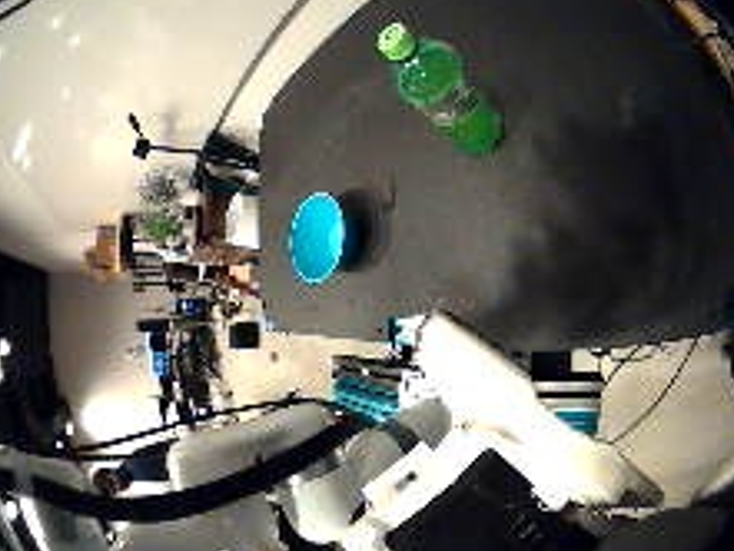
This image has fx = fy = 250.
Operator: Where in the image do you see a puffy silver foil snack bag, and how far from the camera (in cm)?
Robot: No puffy silver foil snack bag in view, so I can't say.
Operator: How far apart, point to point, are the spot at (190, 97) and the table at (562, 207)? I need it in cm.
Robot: Around 123 cm, point to point.
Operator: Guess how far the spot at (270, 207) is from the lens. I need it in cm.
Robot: I'd say 78 cm.
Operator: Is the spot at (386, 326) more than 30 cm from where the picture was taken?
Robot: Yes.
